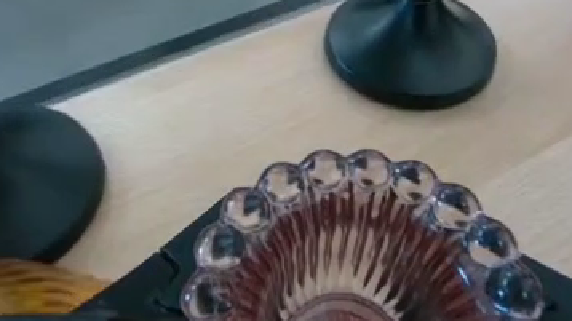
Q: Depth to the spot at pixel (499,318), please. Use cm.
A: 6.3 centimetres.
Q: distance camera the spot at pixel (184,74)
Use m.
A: 0.196 metres.
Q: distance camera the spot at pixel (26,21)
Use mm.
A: 1737 millimetres.
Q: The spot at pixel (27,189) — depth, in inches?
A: 5.9 inches.
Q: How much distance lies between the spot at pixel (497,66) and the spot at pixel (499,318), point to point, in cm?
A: 15.8 centimetres.
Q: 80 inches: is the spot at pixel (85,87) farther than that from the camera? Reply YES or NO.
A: NO.
